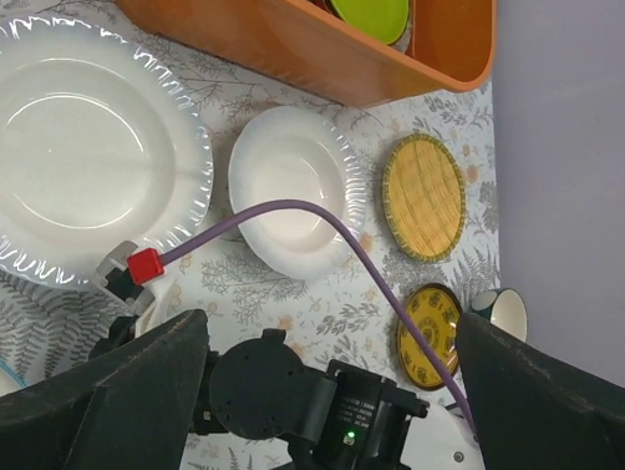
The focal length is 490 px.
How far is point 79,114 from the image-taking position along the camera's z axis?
1.344ft

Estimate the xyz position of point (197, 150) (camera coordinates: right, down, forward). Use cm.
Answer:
(-10.2, -7.4, 44.2)

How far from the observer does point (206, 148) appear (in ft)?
1.458

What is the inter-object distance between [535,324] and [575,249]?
14.5 cm

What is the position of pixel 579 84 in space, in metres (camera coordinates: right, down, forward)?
(0.431, -0.243, 0.776)

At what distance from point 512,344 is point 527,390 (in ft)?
0.059

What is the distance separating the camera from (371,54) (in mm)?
428

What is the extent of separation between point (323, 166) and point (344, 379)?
0.283 m

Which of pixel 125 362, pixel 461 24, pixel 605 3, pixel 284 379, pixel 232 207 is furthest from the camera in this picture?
pixel 605 3

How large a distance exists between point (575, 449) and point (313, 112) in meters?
0.492

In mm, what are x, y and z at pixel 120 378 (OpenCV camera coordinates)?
(-36, 27, 92)

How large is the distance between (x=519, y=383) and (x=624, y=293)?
0.754 meters

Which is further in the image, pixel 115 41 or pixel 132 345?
pixel 115 41

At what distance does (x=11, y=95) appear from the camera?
372 mm

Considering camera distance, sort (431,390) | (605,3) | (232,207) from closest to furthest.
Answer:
(232,207)
(431,390)
(605,3)

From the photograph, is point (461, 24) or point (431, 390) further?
point (431, 390)

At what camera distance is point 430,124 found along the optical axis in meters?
0.726

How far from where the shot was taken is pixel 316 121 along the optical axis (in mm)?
538

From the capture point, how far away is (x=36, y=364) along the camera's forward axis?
385 mm

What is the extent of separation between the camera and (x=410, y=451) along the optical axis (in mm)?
316

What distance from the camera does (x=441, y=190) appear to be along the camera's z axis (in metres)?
0.711

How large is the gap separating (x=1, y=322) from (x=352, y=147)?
0.418 meters

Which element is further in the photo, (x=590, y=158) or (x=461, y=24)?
(x=590, y=158)
